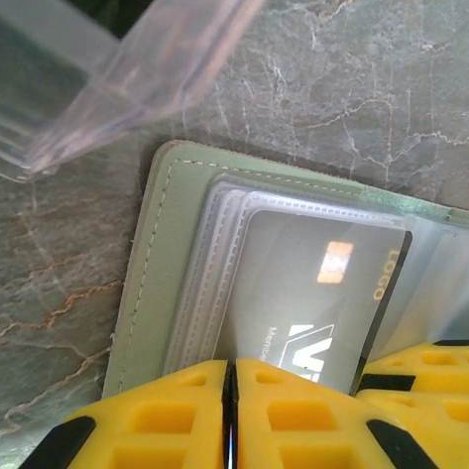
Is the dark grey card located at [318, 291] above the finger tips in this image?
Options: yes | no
yes
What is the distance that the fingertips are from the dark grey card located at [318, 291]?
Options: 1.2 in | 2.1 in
1.2 in
